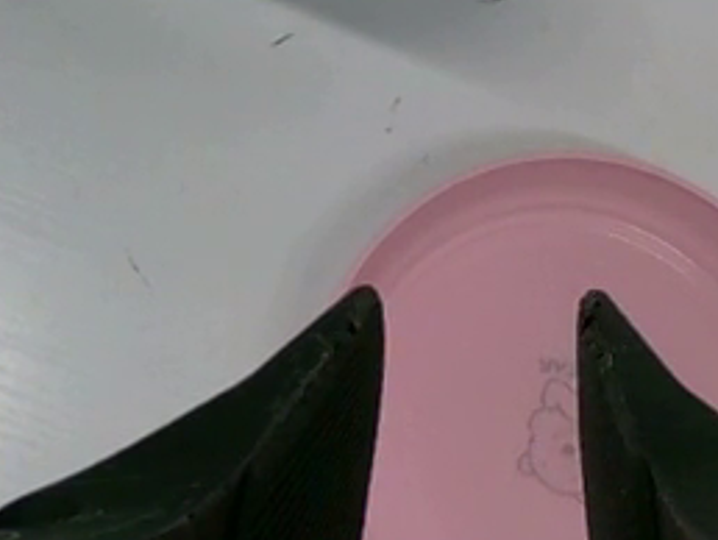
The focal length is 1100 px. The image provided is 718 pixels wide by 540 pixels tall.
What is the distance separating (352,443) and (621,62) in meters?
0.321

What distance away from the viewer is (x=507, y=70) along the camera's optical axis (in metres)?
0.412

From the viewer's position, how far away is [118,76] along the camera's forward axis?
0.384m

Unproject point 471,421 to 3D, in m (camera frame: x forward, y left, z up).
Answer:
(0.376, -0.039, -0.051)

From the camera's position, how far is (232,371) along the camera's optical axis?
0.369m

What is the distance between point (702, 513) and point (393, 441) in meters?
0.299

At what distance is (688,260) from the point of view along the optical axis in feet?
1.314

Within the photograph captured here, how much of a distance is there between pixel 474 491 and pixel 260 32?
0.583ft

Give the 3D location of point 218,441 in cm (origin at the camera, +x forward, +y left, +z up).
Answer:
(9.6, 1.1, -1.4)

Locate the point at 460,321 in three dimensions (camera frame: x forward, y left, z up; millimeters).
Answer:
(383, -36, -18)

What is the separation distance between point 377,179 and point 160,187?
2.92 inches

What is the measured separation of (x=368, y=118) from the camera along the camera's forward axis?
0.397m

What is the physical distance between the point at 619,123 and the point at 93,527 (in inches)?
14.44

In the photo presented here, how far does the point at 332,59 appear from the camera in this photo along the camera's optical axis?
40.0cm

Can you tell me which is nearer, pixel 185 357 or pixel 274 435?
pixel 274 435

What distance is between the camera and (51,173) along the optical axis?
372 mm

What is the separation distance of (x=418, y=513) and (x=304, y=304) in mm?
79

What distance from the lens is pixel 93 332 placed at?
14.33 inches

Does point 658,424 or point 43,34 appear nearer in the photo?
point 658,424

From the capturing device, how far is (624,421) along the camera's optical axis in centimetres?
9.6

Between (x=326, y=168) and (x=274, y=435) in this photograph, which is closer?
(x=274, y=435)
